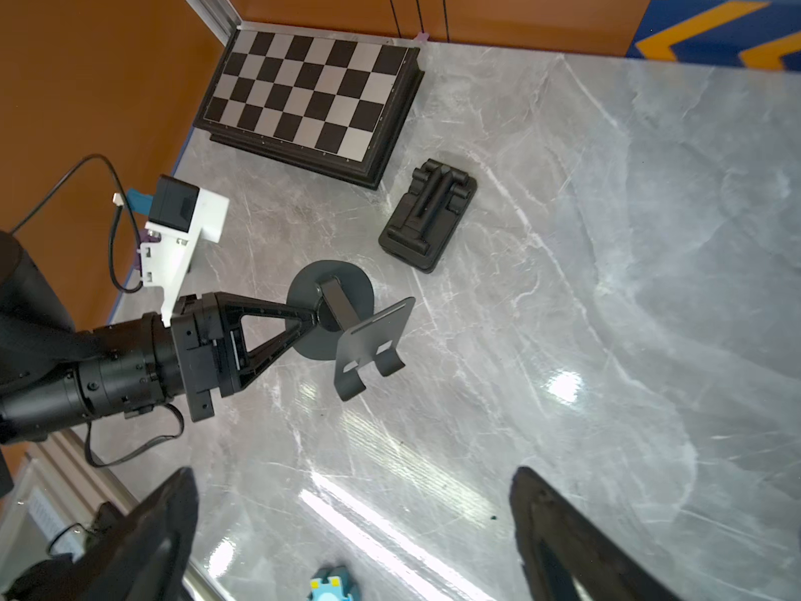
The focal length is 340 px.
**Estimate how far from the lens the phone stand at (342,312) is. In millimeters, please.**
264 mm, roughly.

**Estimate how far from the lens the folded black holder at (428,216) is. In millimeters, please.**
369 mm, roughly.

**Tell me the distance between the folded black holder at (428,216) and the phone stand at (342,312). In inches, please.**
6.6 in

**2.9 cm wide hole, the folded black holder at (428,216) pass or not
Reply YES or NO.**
NO

